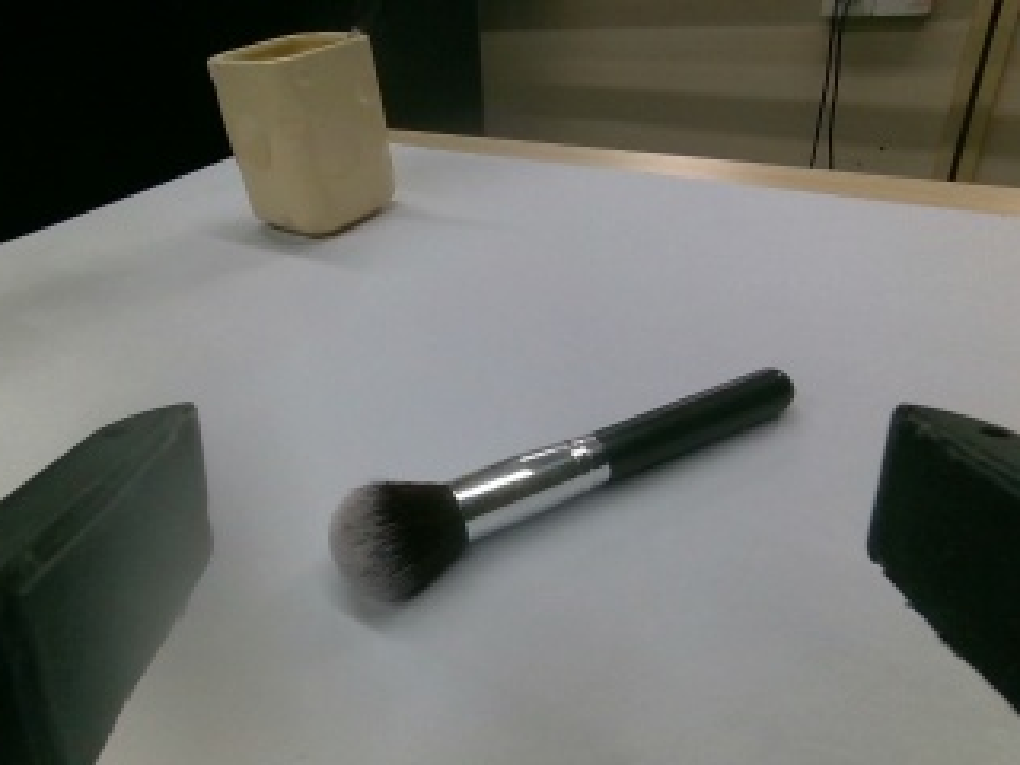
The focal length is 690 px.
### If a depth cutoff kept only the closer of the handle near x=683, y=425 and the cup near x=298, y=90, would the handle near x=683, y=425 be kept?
yes

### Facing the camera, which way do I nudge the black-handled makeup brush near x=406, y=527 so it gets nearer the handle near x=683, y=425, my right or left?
left

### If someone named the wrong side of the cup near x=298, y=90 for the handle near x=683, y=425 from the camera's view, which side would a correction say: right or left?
right

